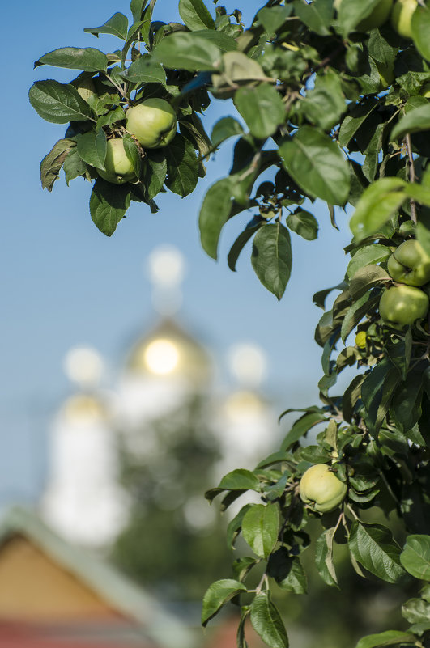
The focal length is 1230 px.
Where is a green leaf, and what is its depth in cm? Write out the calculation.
Position in the image: (215, 215)
Endpoints: (206, 252), (223, 178)
Size in pixels = sqrt((223 - 206)^2 + (252 - 178)^2) = 76 px
True size: about 7.5 cm
Depth = focal length * true size / size in pixels = 1230 * 7.5 / 76 = 121.4 cm
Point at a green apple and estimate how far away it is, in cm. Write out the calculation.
Position in the image: (152, 123)
Endpoints: (130, 108), (172, 137)
Size in pixels = sqrt((172 - 130)^2 + (137 - 108)^2) = 51 px
True size: about 6.2 cm
Depth = focal length * true size / size in pixels = 1230 * 6.2 / 51 = 149.5 cm
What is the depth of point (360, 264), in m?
1.439
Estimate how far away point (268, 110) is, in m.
1.192
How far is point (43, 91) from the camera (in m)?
1.497
